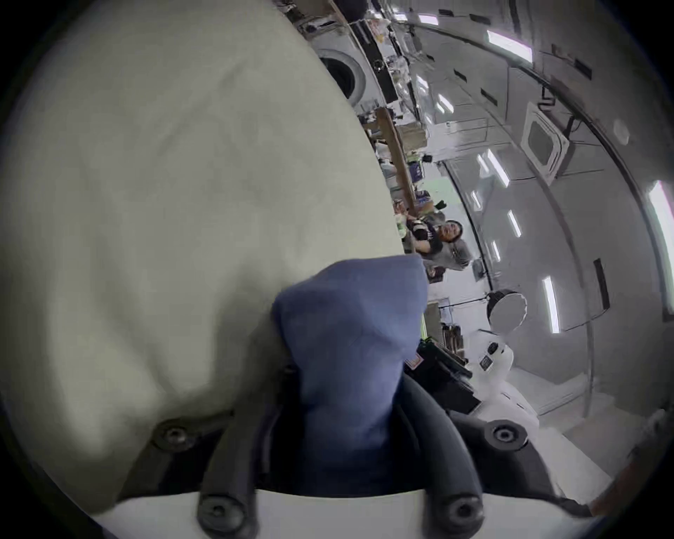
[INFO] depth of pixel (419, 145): 123.9 cm
